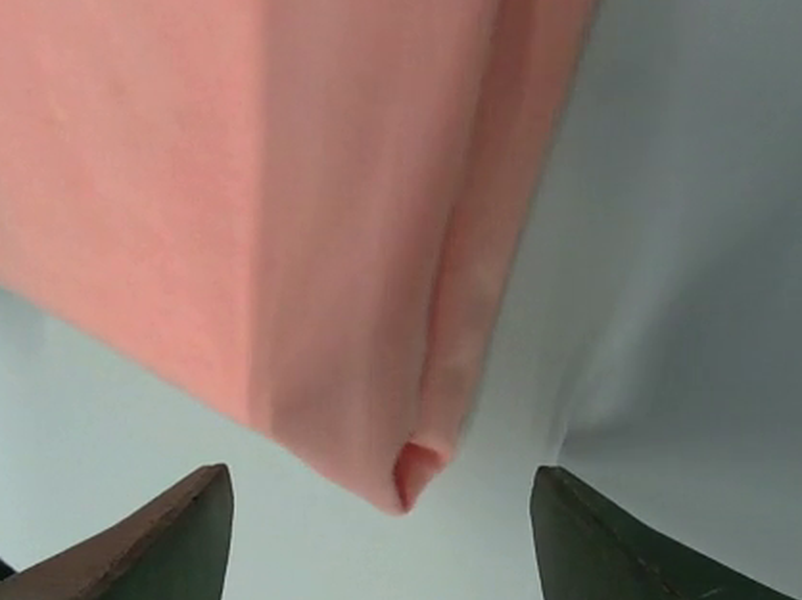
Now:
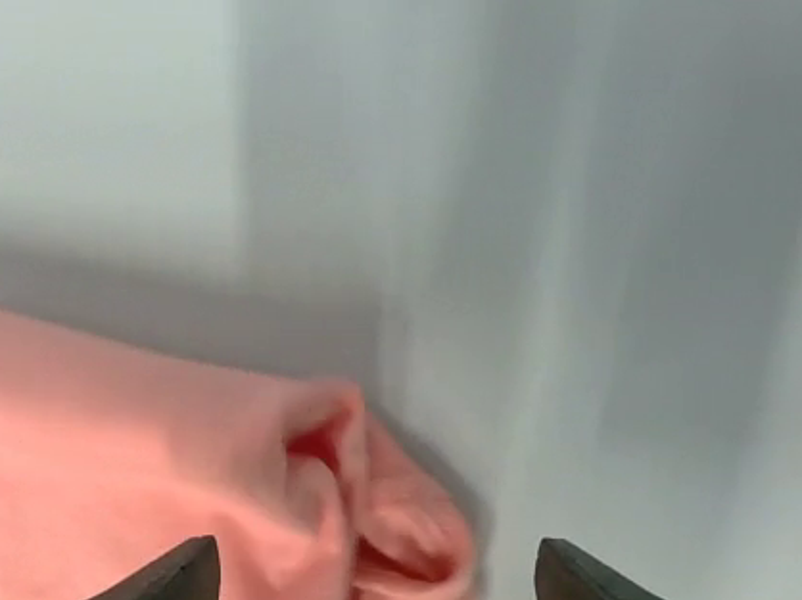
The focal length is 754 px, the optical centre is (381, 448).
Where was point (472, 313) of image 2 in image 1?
out of view
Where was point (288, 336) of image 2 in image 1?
out of view
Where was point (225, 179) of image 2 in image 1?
out of view
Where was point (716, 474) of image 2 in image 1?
out of view
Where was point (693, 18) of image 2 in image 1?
out of view
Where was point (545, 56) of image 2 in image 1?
out of view
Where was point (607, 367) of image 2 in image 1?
out of view
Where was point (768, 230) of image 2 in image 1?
out of view
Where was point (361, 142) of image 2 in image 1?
out of view
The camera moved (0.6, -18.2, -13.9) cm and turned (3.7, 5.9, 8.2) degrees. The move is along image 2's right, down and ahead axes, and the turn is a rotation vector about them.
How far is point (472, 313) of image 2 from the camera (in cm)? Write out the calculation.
In image 1: out of view, so can't triangulate
Estimated depth ≈ 17.4 cm
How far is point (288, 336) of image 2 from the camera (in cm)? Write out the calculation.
In image 1: out of view, so can't triangulate
Estimated depth ≈ 19.8 cm
